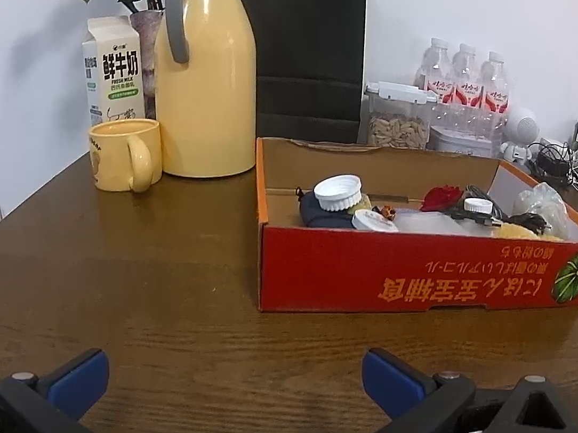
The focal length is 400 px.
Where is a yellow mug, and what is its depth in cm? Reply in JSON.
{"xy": [125, 153], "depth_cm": 45.7}
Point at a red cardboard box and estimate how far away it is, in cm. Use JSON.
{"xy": [425, 270], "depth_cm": 25.9}
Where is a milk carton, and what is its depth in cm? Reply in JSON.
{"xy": [113, 68], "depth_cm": 53.0}
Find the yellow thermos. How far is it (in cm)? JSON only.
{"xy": [204, 84], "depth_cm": 46.3}
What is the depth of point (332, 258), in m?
0.257
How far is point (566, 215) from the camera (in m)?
0.298
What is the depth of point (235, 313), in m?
0.287
